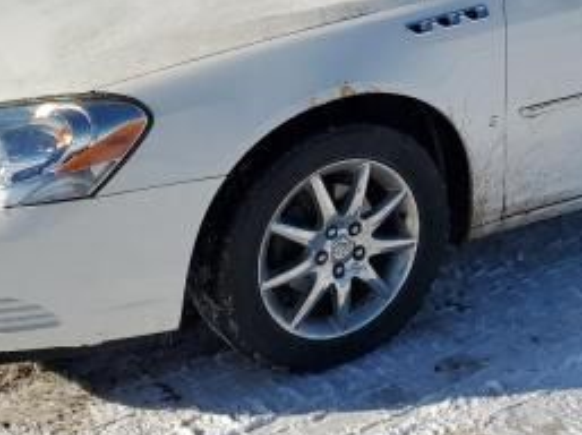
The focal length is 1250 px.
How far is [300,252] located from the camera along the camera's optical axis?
3.45 metres

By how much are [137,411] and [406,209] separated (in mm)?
902

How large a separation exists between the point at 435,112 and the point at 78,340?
45.2 inches

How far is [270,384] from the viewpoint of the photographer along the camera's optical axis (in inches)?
138

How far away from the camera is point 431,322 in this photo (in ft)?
12.5

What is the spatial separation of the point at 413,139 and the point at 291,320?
1.98 feet

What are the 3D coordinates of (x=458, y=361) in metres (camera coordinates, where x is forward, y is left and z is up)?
(3.58, -0.48, -0.41)

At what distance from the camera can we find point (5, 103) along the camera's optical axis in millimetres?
3119

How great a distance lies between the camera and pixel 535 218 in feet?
12.7

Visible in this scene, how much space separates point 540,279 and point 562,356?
1.67 ft

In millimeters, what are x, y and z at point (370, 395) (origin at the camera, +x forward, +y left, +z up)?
(3439, -218, -479)

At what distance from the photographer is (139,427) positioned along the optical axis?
335 cm

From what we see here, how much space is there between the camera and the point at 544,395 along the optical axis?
3.39 m

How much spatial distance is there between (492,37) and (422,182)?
0.47 metres

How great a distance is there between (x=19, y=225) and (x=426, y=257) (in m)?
1.17

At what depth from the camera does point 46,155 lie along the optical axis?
306 centimetres

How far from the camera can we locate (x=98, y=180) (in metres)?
3.07

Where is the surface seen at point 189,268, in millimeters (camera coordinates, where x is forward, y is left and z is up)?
(3279, 255, -127)
